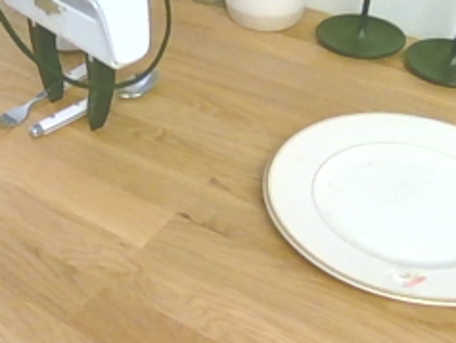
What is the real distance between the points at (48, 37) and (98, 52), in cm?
11.6
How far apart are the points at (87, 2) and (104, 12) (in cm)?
3.7
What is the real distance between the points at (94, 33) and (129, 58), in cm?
3.8
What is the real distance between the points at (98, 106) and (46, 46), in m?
0.096
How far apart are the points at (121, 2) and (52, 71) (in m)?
0.183
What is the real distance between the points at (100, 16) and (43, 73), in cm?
17.0
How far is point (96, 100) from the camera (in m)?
0.725
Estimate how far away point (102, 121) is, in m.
0.746
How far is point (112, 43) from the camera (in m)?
0.643
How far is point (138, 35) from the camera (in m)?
0.654
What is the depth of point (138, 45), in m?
0.658
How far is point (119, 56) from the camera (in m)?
0.650
